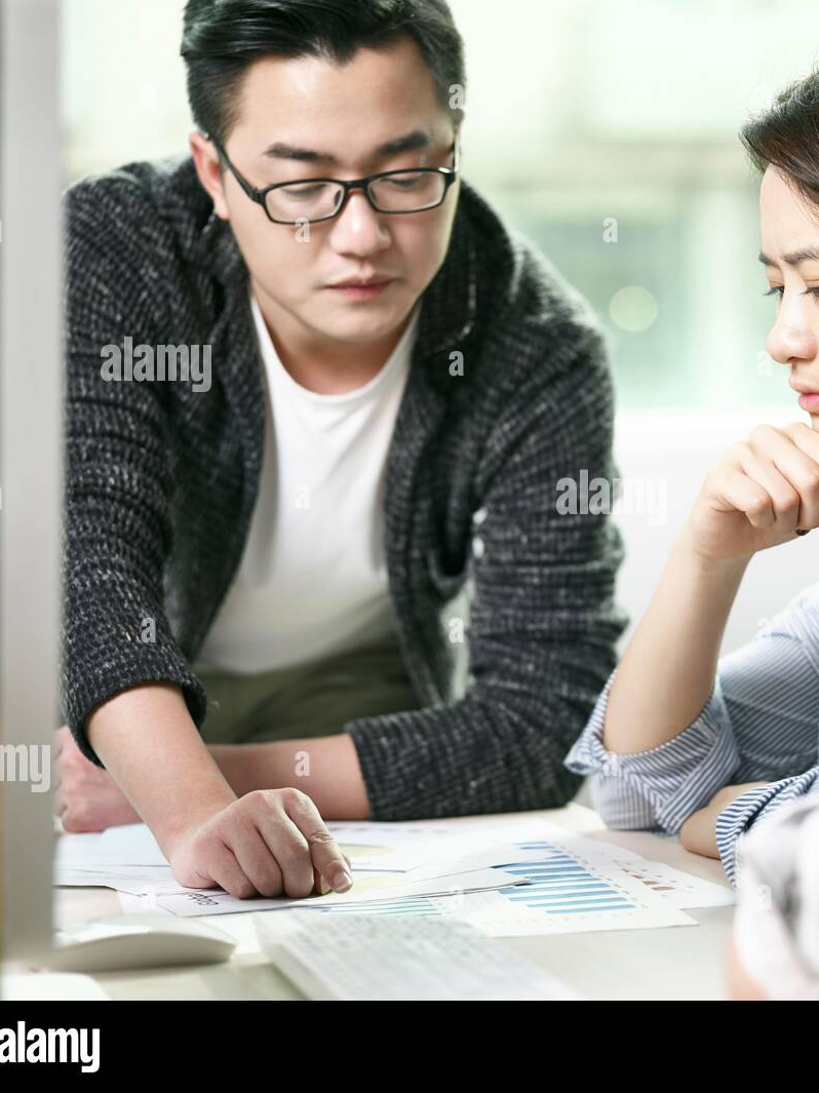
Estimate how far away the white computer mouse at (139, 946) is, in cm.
83.1
